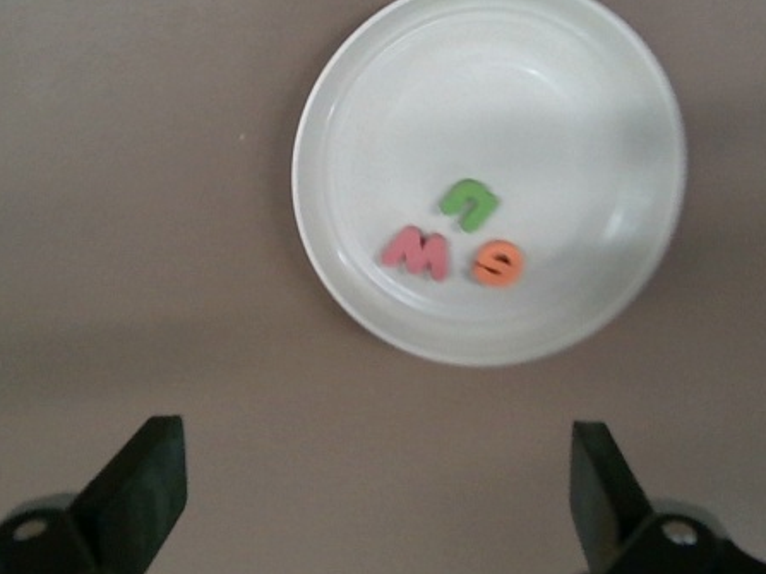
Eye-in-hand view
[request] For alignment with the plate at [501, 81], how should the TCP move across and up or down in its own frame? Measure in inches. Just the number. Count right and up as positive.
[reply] [2.0, 3.8]
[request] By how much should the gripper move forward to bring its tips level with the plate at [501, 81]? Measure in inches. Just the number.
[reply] 7.4
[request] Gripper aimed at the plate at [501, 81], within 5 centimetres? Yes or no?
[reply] no
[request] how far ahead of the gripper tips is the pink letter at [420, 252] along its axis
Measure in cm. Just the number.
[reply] 19.2
